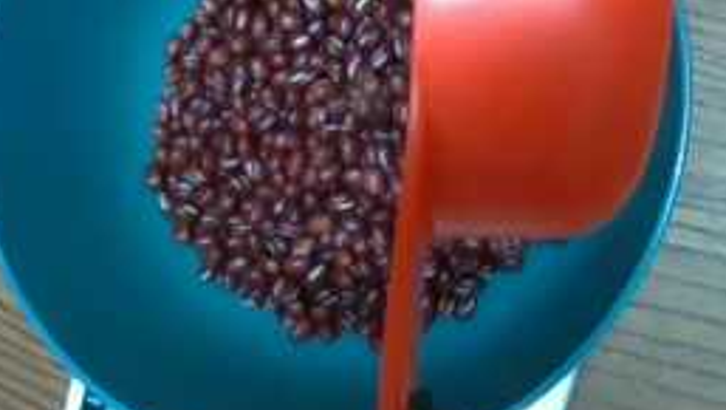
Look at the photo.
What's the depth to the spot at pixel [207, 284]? 26.4cm.
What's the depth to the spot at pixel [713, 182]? 27.8cm.
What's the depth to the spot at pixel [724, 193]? 27.7cm.
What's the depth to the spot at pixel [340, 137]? 25.1cm.
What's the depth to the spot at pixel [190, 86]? 26.5cm.
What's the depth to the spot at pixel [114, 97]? 26.5cm.
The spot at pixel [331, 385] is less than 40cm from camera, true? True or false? True.
